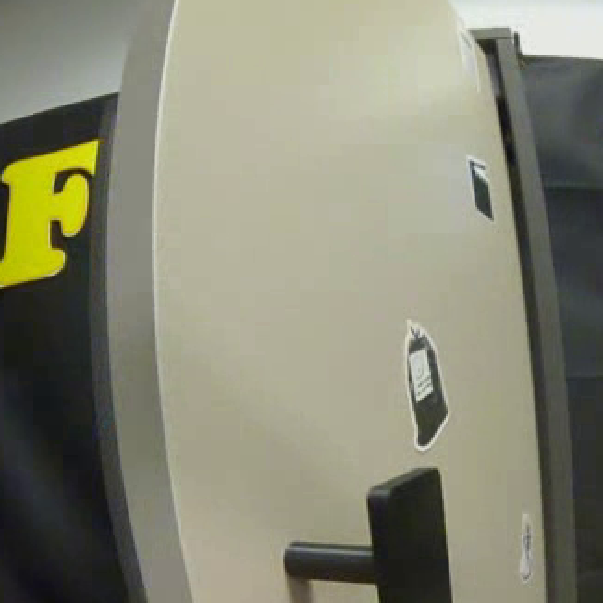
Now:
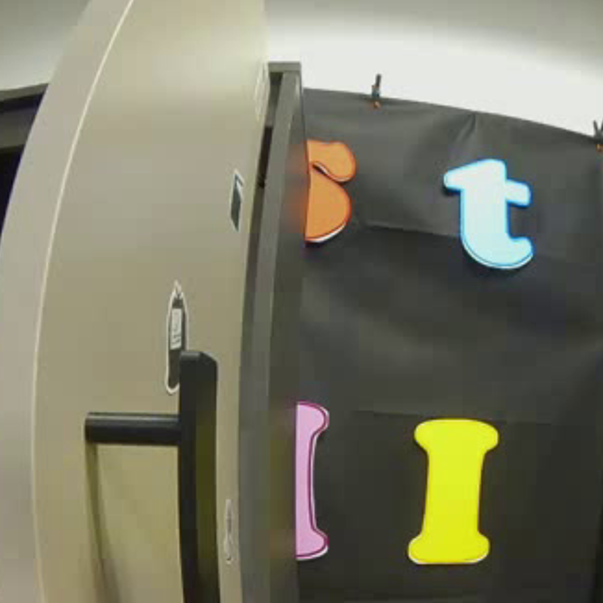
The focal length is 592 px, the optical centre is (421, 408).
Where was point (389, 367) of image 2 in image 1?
[588, 329]
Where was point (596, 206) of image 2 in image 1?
out of view
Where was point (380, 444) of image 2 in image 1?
[589, 410]
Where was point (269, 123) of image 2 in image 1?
[499, 93]
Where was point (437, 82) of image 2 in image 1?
[574, 35]
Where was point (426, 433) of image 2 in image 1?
out of view
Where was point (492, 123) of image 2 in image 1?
out of view
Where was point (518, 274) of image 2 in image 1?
out of view
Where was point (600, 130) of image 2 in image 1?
out of view
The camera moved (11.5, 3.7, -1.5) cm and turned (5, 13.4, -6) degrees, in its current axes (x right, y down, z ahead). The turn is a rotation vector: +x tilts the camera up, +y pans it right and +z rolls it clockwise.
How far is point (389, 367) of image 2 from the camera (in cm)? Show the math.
Same point in image 1: (588, 329)
Lens distortion: too large to triangulate
Estimated depth ≈ 99.0 cm
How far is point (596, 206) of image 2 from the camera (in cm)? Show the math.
Same point in image 1: out of view, so can't triangulate
Estimated depth ≈ 111.8 cm
